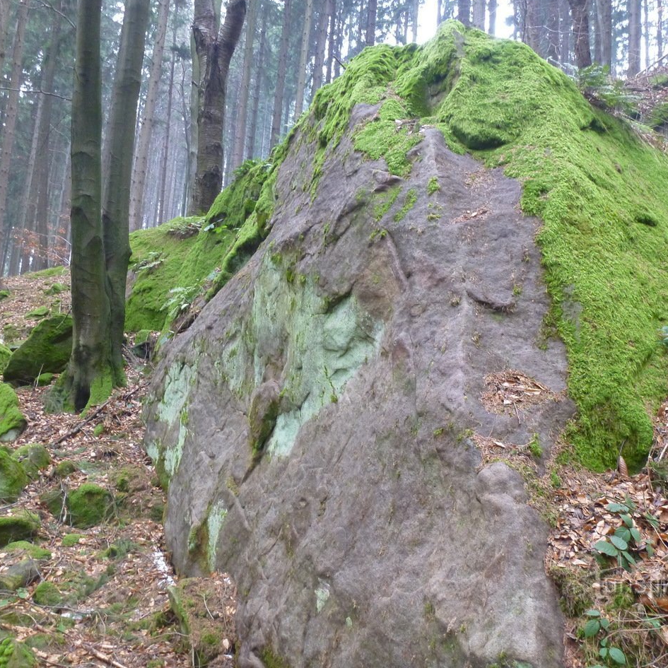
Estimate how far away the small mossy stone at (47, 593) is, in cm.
468.0
